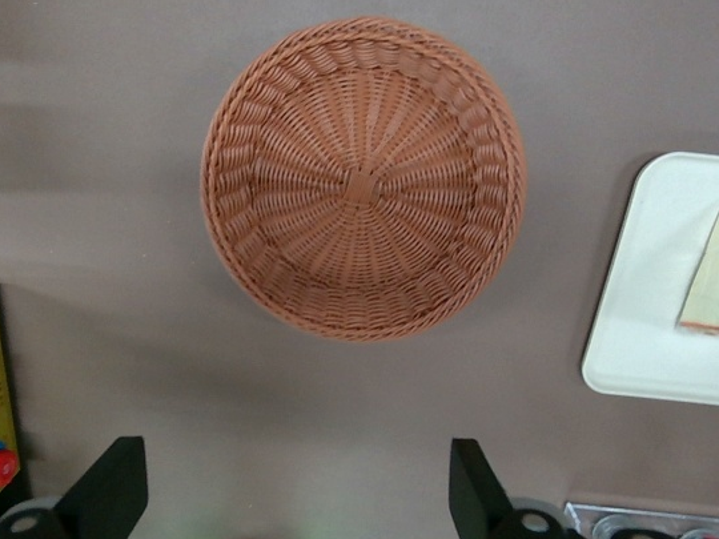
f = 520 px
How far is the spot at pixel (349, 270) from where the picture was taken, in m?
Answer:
The depth is 0.539 m.
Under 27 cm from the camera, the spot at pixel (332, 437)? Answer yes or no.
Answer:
No
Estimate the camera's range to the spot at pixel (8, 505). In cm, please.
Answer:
Roughly 62.0 cm.
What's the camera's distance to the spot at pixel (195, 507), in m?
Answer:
Its depth is about 0.667 m.
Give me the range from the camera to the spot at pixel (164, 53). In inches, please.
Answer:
The camera is 19.0 in from the spot at pixel (164, 53).
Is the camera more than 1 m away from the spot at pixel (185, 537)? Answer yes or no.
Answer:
No
